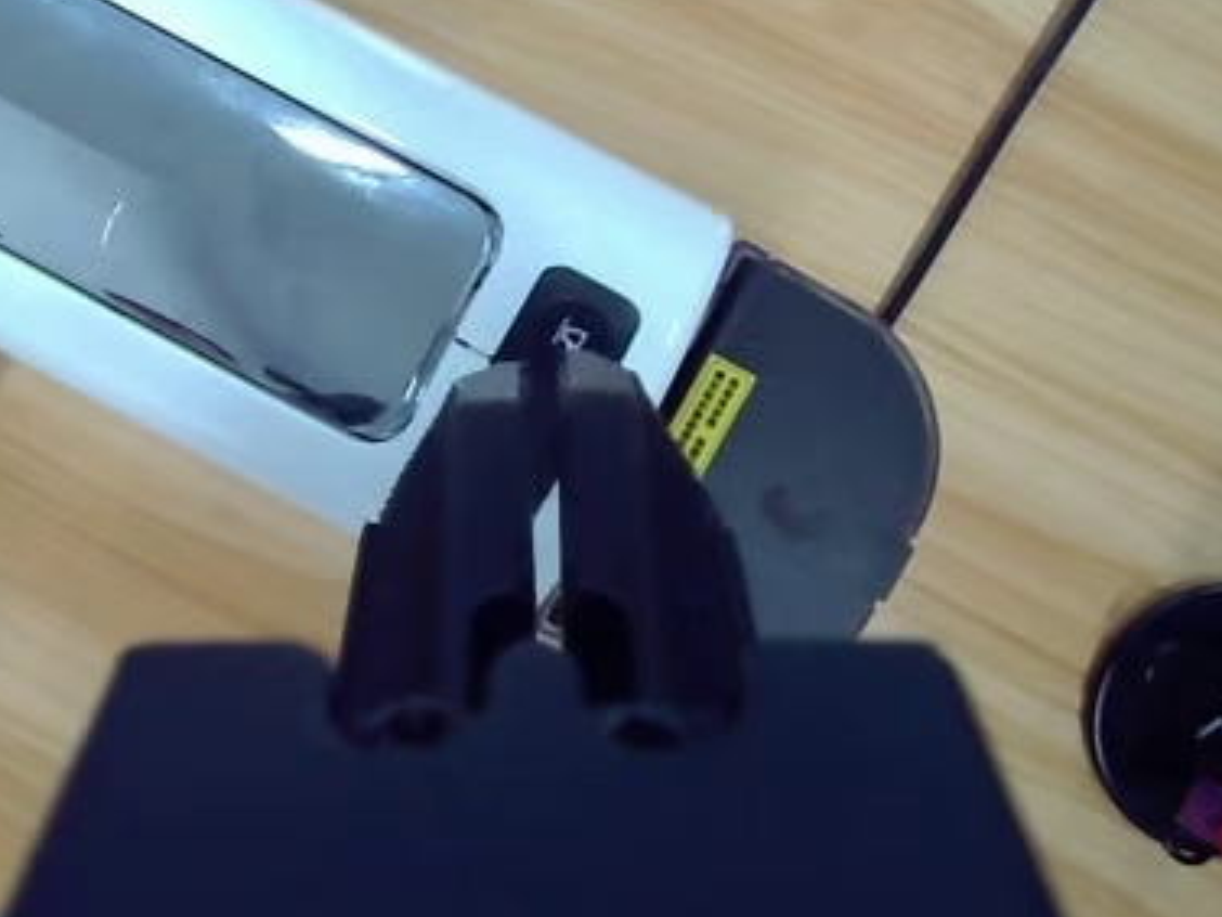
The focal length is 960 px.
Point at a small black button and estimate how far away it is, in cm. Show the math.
Location: (573, 313)
Edges: (520, 306), (622, 357)
Apparent size = √((622 - 520)² + (357 - 306)²) = 114 px
Actual size ≈ 2.0 cm
Depth = focal length × actual size / apparent size = 960 × 2.0 / 114 = 16.8 cm
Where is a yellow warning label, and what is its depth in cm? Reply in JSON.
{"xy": [710, 411], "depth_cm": 22.6}
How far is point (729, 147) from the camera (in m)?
0.388
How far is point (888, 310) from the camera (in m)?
0.385
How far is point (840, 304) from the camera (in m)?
0.224
